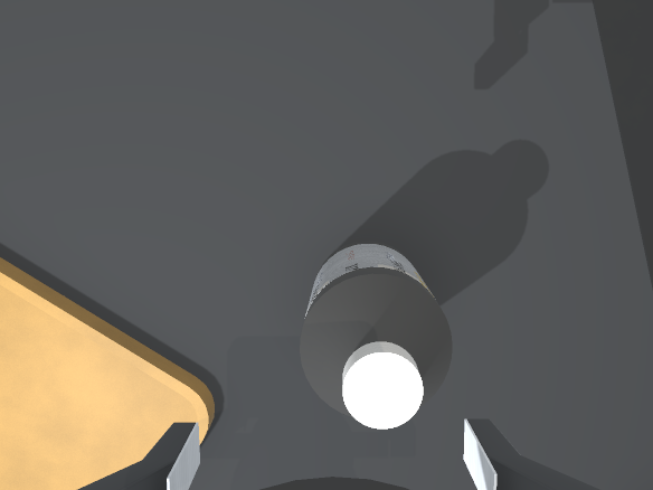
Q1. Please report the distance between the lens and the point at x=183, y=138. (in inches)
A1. 14.4 in

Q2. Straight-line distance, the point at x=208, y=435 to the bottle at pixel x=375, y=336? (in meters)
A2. 0.211 m

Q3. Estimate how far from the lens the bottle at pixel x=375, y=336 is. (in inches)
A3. 9.1 in

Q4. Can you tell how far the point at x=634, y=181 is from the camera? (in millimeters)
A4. 1103 mm

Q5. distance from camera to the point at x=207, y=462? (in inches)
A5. 15.6 in

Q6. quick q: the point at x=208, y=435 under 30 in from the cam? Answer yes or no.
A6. Yes

